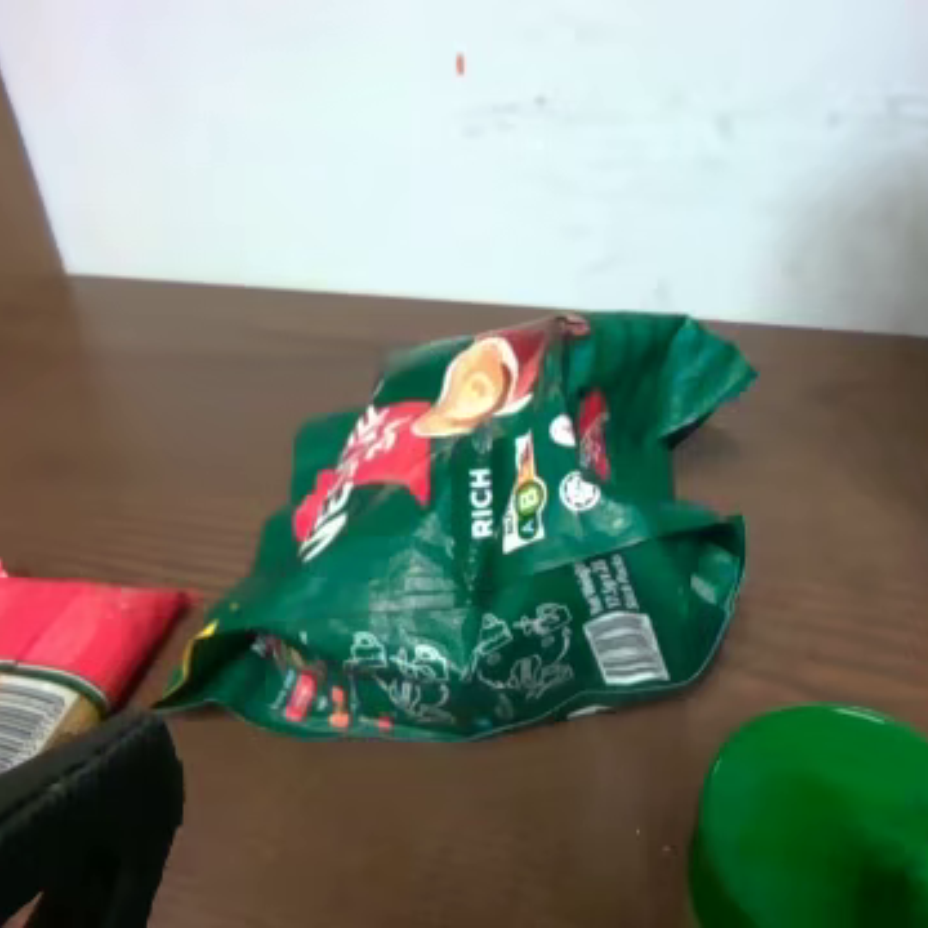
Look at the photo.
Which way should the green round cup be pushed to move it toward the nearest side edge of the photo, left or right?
Right
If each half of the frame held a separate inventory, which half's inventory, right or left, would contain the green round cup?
Right
